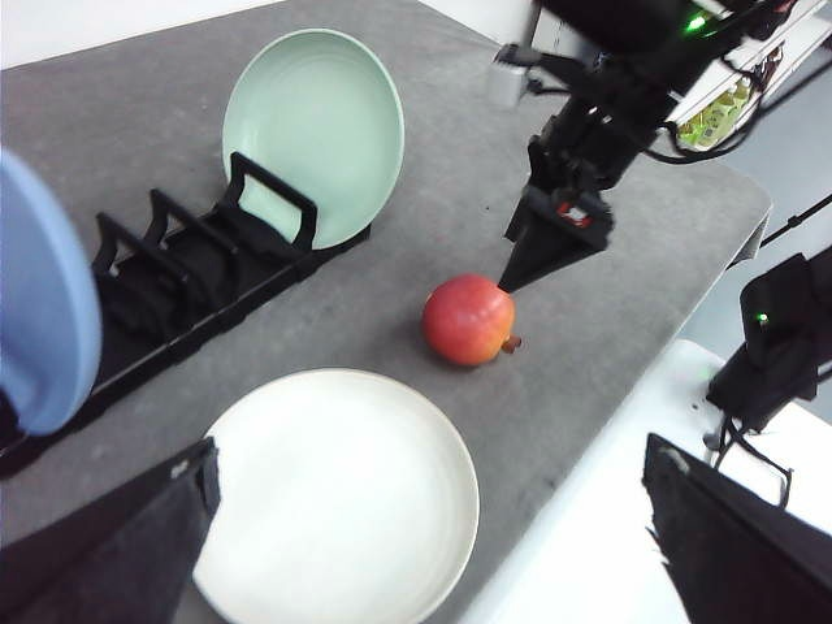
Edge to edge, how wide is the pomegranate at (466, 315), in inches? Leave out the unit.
3.2
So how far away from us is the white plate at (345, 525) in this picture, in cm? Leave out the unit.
42.0
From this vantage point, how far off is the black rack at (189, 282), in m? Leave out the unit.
0.454
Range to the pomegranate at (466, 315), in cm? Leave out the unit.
49.5
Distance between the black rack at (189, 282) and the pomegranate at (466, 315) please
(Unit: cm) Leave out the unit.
22.0
